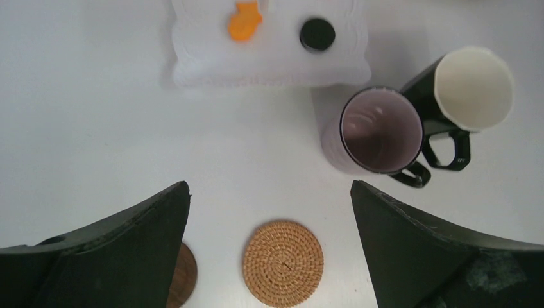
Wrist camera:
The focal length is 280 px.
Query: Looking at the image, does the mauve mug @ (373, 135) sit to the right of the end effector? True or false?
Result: true
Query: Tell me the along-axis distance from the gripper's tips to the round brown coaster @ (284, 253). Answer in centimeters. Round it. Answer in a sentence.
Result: The axial distance from the jaws to the round brown coaster @ (284, 253) is 4 centimeters.
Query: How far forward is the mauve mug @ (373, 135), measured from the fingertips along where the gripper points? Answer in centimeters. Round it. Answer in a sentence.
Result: The gripper's remaining advance to be level with the mauve mug @ (373, 135) is 16 centimeters.
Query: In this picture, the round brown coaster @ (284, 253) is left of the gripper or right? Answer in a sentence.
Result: In the photo, the round brown coaster @ (284, 253) is found to the right of the gripper.
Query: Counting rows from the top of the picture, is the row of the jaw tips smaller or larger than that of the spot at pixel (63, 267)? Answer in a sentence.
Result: The row number is smaller for the jaw tips.
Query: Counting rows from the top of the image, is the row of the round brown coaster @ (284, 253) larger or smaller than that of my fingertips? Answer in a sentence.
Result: The row number is larger for the round brown coaster @ (284, 253).
